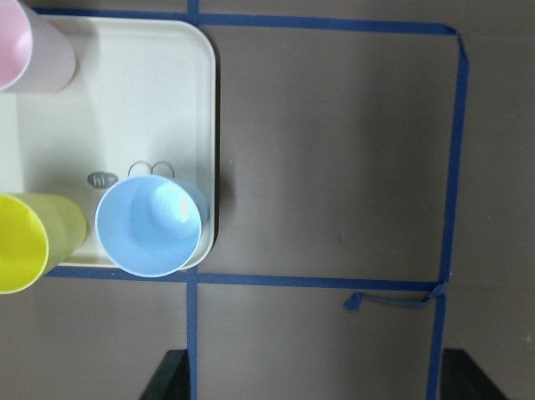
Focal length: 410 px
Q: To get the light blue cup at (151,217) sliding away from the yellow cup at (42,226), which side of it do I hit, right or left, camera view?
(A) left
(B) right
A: A
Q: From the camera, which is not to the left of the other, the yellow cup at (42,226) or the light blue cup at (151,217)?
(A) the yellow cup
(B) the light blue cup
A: B
